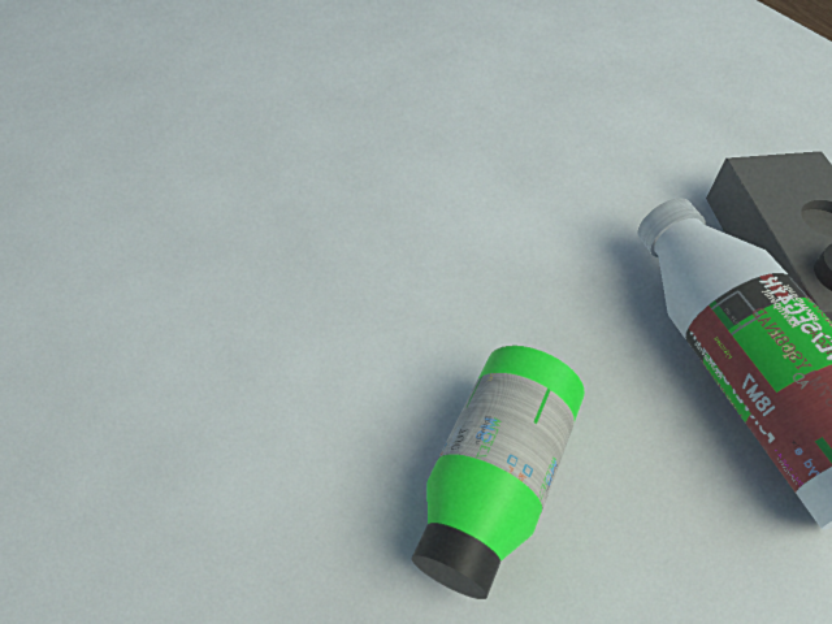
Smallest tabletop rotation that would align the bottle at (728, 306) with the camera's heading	17°
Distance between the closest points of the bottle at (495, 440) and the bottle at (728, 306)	2.4 in
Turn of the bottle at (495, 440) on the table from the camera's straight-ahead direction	27°
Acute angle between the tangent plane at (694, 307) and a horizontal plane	70°
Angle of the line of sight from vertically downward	37°
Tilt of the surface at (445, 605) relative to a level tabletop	0°
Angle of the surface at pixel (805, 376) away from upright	60°
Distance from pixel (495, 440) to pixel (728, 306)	4.8 in
